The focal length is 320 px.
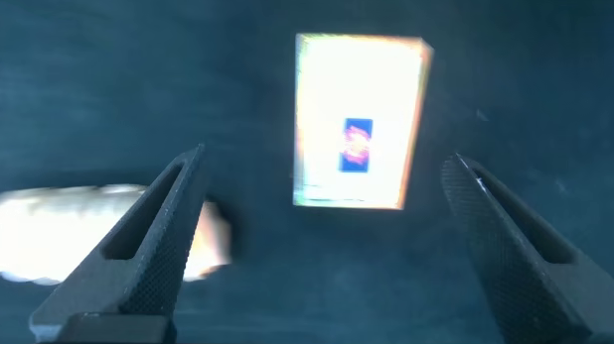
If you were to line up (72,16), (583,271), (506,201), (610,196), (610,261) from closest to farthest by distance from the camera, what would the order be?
(583,271) < (506,201) < (72,16) < (610,196) < (610,261)

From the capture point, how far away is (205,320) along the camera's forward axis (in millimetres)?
263

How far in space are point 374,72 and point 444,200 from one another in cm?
10.1

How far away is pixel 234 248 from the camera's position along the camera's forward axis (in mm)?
230

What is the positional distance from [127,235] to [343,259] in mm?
174

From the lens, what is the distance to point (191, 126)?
19.0cm

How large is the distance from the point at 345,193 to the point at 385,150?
3.5cm

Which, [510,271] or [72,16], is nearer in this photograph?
[510,271]

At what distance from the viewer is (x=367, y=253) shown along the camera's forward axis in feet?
0.758

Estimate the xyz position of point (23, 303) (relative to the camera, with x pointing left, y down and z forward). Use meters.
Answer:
(0.227, 0.106, 0.251)

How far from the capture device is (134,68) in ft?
0.575

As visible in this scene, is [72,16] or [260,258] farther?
[260,258]

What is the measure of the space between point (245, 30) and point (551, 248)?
6.20 inches

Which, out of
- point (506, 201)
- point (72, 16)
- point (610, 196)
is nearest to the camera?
point (506, 201)

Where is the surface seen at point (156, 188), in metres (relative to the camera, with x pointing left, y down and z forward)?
(0.045, 0.005, 0.096)

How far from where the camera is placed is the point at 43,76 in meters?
0.176

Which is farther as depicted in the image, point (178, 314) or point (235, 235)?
point (178, 314)

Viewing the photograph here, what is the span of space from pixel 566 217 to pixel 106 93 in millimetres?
299

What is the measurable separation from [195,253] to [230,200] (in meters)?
0.040

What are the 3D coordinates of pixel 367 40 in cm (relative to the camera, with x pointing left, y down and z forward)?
(-3.1, -6.9, 16.9)

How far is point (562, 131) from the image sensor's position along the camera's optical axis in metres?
0.190

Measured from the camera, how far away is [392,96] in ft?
0.551

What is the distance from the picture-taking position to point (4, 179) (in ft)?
0.670
